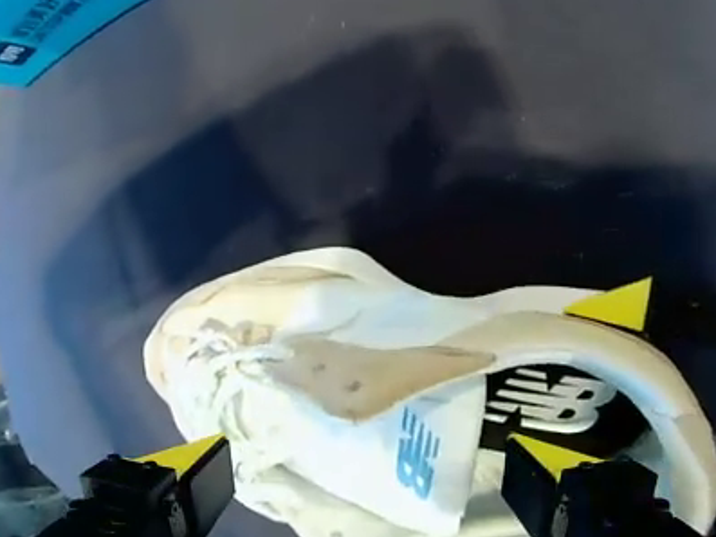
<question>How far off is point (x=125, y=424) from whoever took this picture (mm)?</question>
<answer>That's 308 mm.</answer>
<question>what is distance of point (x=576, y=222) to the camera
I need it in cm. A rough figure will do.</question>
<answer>17 cm.</answer>
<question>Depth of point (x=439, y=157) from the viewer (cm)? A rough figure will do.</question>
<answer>Roughly 19 cm.</answer>
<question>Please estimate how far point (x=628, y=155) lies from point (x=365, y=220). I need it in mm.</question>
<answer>Looks like 147 mm.</answer>
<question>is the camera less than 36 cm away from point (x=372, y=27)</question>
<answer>yes</answer>
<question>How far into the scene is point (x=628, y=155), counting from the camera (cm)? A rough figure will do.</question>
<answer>Looks like 15 cm.</answer>
